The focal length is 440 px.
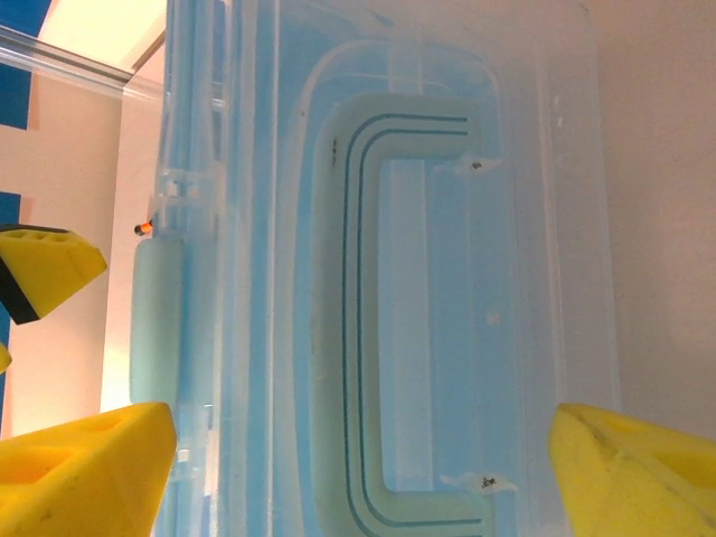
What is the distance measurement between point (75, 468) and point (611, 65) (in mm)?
230

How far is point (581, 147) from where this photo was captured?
196mm

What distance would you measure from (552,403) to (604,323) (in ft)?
0.14

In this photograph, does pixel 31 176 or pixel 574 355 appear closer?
pixel 574 355

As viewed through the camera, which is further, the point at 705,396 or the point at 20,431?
the point at 20,431

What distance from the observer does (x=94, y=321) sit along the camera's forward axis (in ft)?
2.54

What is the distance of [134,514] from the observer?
0.08 meters

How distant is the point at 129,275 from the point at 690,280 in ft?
2.28

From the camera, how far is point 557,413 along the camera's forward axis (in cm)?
9.3

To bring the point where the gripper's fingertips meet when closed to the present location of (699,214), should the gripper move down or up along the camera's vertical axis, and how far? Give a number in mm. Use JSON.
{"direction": "up", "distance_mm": 54}

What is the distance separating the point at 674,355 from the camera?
16.6cm

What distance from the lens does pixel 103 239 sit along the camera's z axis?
2.597ft

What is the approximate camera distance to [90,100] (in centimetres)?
78.1

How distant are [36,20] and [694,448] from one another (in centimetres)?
89.2

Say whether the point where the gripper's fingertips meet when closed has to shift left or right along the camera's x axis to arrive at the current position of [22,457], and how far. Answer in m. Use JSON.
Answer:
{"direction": "left", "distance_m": 0.056}

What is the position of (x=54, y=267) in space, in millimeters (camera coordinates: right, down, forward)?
(-184, 0, 266)

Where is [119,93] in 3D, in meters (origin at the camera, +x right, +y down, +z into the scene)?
(-0.436, -0.323, 0.802)

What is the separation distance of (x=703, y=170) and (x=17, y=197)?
0.87 metres

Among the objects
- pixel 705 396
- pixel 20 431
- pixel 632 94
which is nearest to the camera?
pixel 705 396

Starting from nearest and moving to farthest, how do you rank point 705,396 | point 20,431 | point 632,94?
point 705,396 → point 632,94 → point 20,431

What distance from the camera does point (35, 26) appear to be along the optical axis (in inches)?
26.43

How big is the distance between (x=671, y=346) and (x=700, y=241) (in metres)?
0.04

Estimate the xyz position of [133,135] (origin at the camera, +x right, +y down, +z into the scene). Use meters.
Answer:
(-0.363, -0.217, 0.713)

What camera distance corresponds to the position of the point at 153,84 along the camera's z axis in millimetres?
659

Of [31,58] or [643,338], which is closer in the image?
[643,338]

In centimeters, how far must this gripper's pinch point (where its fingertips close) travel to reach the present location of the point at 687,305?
14.3

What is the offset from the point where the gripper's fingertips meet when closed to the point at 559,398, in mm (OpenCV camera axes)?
(89, 24, 100)
